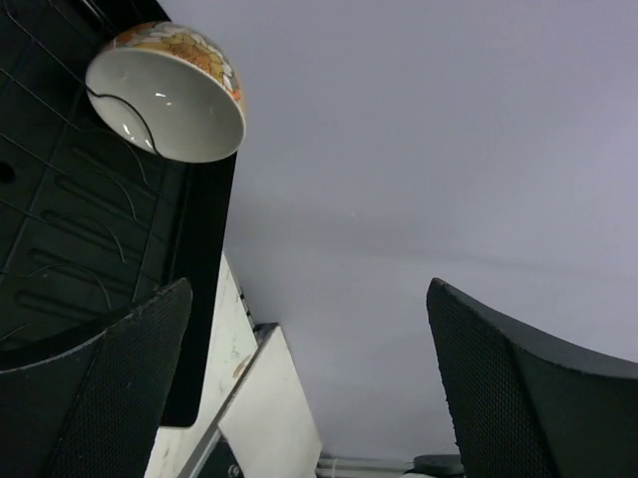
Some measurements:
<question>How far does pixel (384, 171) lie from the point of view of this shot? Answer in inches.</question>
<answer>approximately 18.5 in</answer>
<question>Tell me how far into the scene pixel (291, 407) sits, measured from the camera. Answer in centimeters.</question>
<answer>approximately 62.0 cm</answer>
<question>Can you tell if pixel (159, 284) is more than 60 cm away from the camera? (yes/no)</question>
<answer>no</answer>
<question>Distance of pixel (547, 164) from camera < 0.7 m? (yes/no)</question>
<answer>yes</answer>
